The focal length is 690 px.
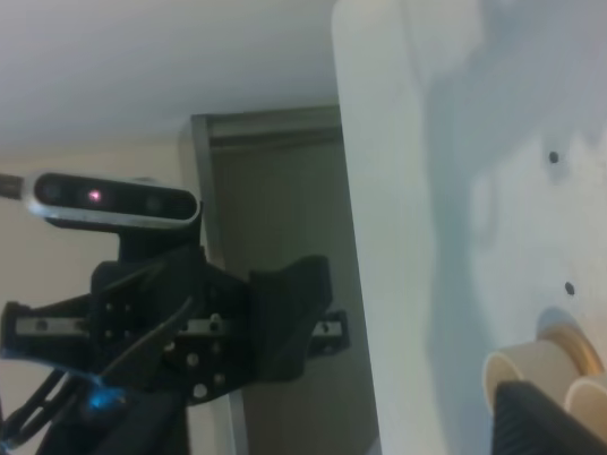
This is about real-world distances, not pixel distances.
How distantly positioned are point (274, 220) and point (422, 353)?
24.19 inches

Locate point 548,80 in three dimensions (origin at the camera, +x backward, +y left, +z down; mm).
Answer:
(-407, -144, -86)

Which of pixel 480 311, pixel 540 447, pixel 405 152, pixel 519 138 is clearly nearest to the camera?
pixel 540 447

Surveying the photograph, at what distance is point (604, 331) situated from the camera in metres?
0.384

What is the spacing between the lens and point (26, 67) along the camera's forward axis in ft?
2.554

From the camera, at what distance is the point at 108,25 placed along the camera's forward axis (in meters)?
0.703

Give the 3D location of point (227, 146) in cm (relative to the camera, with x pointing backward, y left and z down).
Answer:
(-118.8, 13.1, -13.9)

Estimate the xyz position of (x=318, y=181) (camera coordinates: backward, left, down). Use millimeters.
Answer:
(-1234, -27, -82)

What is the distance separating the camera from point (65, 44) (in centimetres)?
73.4

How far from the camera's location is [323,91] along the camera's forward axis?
1.080 metres

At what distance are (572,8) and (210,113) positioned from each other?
2.566 feet

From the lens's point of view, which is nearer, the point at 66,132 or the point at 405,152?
the point at 405,152

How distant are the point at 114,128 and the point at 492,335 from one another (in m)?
0.764

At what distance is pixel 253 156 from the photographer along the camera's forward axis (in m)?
1.200

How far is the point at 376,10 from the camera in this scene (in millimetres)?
655

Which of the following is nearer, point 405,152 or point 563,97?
point 563,97

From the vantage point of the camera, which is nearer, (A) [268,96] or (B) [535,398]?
(B) [535,398]

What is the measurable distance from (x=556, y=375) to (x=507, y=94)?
0.599 feet

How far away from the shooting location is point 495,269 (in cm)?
49.6

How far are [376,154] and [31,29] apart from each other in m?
0.358

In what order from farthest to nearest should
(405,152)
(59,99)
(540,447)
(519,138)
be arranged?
1. (59,99)
2. (405,152)
3. (519,138)
4. (540,447)

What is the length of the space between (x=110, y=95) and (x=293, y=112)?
35.7 centimetres

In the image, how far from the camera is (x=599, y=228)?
378 mm
